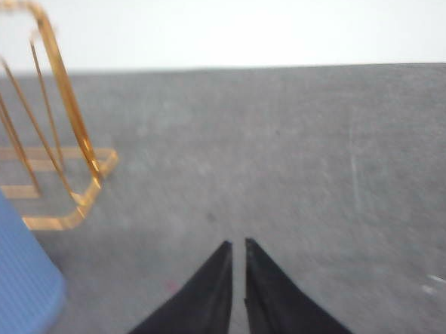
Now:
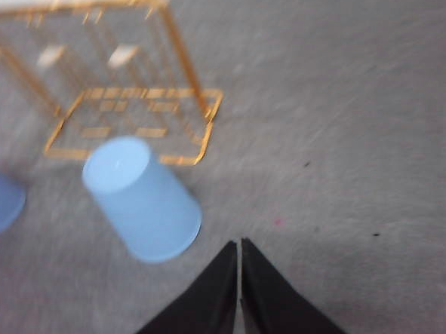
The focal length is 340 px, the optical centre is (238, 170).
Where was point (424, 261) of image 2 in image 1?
[351, 316]
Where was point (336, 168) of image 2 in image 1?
[243, 219]
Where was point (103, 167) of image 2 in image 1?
out of view
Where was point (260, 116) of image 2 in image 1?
[160, 173]
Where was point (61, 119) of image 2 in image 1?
out of view
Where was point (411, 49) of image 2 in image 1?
[310, 118]
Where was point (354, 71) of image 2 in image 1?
[259, 134]
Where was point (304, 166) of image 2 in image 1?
[206, 219]
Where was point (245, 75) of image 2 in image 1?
[147, 137]
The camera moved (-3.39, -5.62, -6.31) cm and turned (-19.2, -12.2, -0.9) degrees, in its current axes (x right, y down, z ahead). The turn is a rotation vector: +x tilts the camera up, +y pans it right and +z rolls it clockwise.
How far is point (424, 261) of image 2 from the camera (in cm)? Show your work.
Match in image 1: (351, 316)
Lens distortion: small
Without the rotation = (351, 316) rotated by (19.2, 12.2, 0.9) degrees = (424, 203)
Shift in y = 203 − 261 = -58 px
Pixels from centre = 203 − 170 = 33 px
Depth = (focal length × move down − pixels from centre × move ahead) / shift = (340 × (-5.62) − 33 × (-6.31)) / (-58) = (-1910.8 − (-208.23)) / (-58) = -1702.57 / (-58) = 29.4 cm
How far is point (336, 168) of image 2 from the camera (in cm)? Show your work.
Match in image 1: (243, 219)
Lens distortion: small
Without the rotation = (243, 219) rotated by (19.2, 12.2, 0.9) degrees = (318, 104)
Shift in y = 104 − 168 = -64 px
Pixels from centre = 104 − 170 = -66 px
Depth = (focal length × move down − pixels from centre × move ahead) / shift = (340 × (-5.62) − (-66) × (-6.31)) / (-64) = (-1910.8 − 416.46) / (-64) = -2327.26 / (-64) = 36.4 cm
